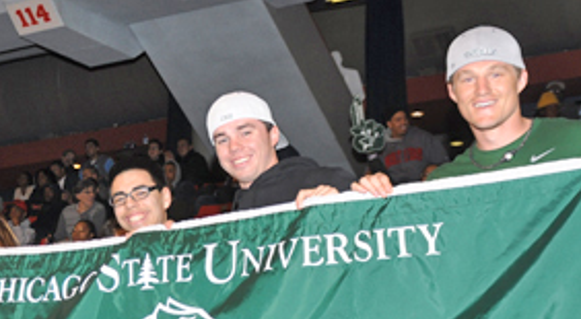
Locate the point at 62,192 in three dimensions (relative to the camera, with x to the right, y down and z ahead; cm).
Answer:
(-309, 44, 1436)

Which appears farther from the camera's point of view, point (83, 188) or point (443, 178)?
point (83, 188)

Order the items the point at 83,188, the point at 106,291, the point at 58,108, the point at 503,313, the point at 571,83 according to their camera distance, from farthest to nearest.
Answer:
the point at 58,108 → the point at 571,83 → the point at 83,188 → the point at 106,291 → the point at 503,313

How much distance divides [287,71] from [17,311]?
9745 millimetres

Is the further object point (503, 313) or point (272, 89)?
point (272, 89)

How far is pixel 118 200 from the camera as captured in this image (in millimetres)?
3678

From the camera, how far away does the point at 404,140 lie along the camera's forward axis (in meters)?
11.4

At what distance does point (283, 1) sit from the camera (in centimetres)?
1223

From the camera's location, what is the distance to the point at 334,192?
10.7 feet

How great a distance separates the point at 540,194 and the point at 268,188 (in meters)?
1.03

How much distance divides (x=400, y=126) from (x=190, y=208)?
2436 millimetres

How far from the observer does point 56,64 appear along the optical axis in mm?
20694

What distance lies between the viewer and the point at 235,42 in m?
12.6

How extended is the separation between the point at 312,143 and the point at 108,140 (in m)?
7.52

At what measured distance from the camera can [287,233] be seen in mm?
3183

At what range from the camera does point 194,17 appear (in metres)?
12.4

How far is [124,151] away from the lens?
60.6 feet

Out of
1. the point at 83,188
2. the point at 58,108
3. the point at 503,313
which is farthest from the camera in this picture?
the point at 58,108

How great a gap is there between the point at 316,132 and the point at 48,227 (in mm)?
3715

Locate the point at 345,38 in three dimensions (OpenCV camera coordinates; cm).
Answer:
(88, -200, 1819)

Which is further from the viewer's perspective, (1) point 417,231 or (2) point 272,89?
(2) point 272,89

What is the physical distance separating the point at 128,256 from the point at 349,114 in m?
10.9

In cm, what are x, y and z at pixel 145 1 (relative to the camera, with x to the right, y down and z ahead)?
(-161, -176, 1193)
